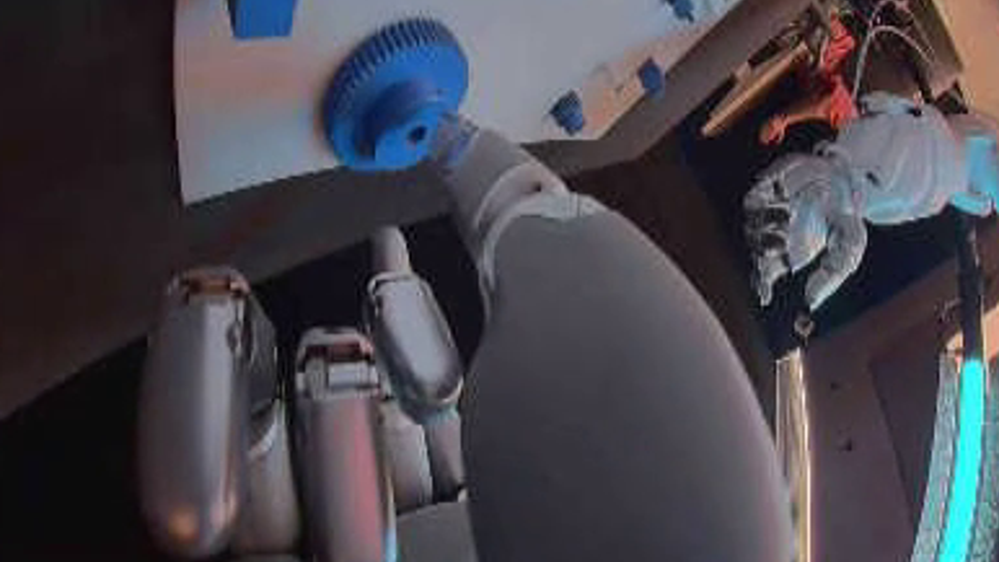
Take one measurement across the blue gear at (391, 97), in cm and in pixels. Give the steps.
Real size ≈ 5.6 cm
Edges: (345, 164), (443, 25)
Apparent size = √((443 − 345)² + (164 − 25)²) = 170 px
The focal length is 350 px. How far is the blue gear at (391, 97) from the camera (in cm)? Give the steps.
Depth = focal length × real size ÷ apparent size = 350 × 5.6 ÷ 170 = 11.5 cm
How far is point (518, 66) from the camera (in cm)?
16.9
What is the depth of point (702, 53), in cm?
32.5
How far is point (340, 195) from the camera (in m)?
0.18
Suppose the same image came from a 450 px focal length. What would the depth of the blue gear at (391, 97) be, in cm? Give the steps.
Depth = focal length × real size ÷ apparent size = 450 × 5.6 ÷ 170 = 14.8 cm
